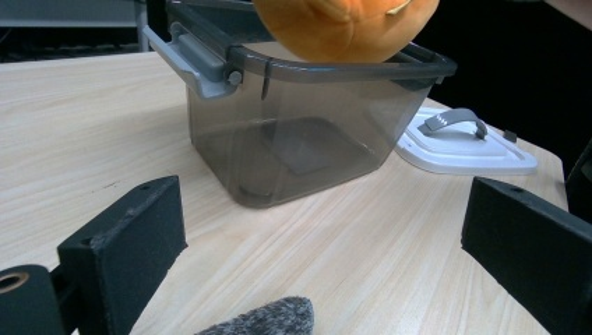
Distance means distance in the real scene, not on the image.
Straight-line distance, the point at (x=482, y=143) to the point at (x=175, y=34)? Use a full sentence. distance from the point at (x=482, y=143) to the point at (x=175, y=34) is roughly 0.435 metres
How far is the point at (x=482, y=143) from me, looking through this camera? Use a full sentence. The distance between the camera and the point at (x=482, y=143) comes out to 0.450 metres.
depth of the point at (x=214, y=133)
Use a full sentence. The point at (x=214, y=133) lies at roughly 0.247 metres from the camera.
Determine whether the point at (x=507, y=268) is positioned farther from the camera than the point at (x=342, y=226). No
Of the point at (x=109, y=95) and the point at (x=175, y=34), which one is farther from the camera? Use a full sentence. Between the point at (x=175, y=34) and the point at (x=109, y=95), the more distant from the lens is the point at (x=109, y=95).
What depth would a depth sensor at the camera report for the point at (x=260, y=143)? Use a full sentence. The scene depth at the point at (x=260, y=143) is 0.212 metres.
